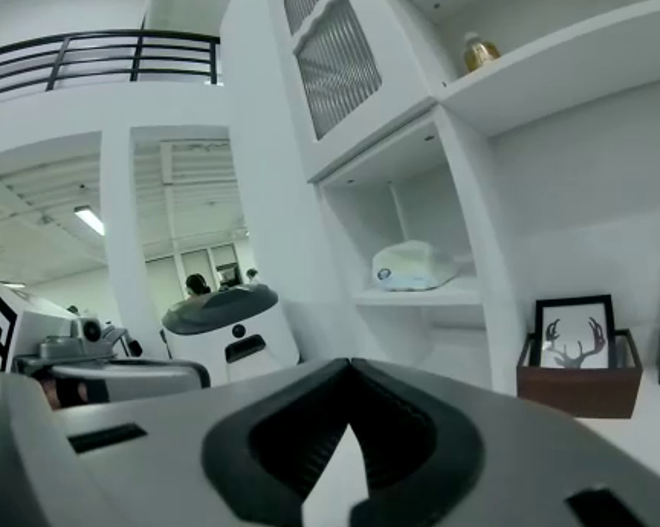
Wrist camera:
please estimate depth for the point at (165, 245)
No need to be exact. -> 4118 mm.
Which one is closer up, the point at (397, 349) or the point at (530, 309)? -> The point at (530, 309).
how far away is the point at (547, 297) from the camera in this shot
No need to be exact. -> 348 mm.
what is distance of the point at (494, 93) to the camera
No need to be exact. -> 204 mm.
Please report the distance between the lens and the point at (193, 179). No need to be exact. -> 2649 mm.
Need depth of the point at (353, 268) from the camera. No need to be exact. -> 470 mm.
How far would I have to move to get from the point at (353, 268) to the point at (397, 349) in a straight line? No need to be exact. -> 227 mm.
